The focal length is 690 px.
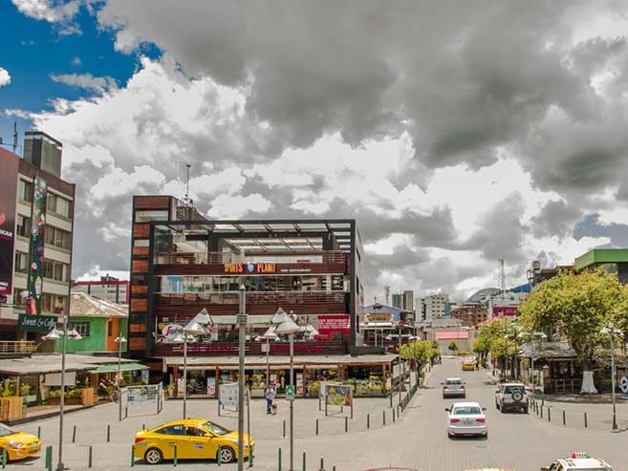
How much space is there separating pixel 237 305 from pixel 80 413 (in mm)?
23433

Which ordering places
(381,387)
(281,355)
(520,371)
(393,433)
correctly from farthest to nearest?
(520,371)
(281,355)
(381,387)
(393,433)

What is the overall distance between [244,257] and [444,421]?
124 ft

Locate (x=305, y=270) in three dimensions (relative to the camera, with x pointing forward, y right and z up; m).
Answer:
(66.56, -0.84, -3.43)

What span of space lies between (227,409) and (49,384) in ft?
40.9

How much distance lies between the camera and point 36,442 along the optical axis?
2733 cm

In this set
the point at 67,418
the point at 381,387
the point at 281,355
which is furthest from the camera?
the point at 281,355

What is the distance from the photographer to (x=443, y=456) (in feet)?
86.0

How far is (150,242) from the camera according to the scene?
70.1 m

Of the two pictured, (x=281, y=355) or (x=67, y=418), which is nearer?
(x=67, y=418)

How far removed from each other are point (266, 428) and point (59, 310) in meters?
39.0

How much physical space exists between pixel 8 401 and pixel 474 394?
38698 millimetres

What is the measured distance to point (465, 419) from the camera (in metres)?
30.1

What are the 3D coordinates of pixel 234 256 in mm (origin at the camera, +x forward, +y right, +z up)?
(70224, -8139, -2159)

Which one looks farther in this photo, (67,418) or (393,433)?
(67,418)

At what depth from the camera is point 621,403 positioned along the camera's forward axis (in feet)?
159

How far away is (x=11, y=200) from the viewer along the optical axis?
5678cm

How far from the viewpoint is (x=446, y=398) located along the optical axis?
5400 cm

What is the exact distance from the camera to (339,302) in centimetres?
6619

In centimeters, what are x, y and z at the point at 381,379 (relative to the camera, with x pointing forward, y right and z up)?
(5528, 544, -1160)

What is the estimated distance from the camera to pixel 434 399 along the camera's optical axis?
54171 mm

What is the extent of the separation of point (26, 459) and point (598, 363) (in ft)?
154

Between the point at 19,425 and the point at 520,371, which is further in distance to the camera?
the point at 520,371
